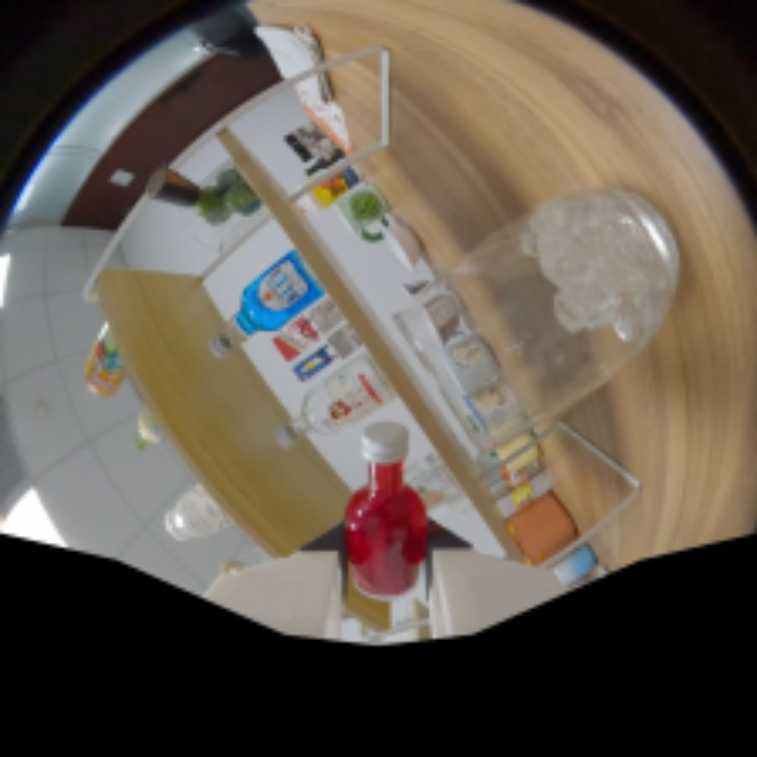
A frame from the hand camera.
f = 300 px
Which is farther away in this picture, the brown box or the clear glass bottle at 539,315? the brown box
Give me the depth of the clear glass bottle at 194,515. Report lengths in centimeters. 22.0 centimetres
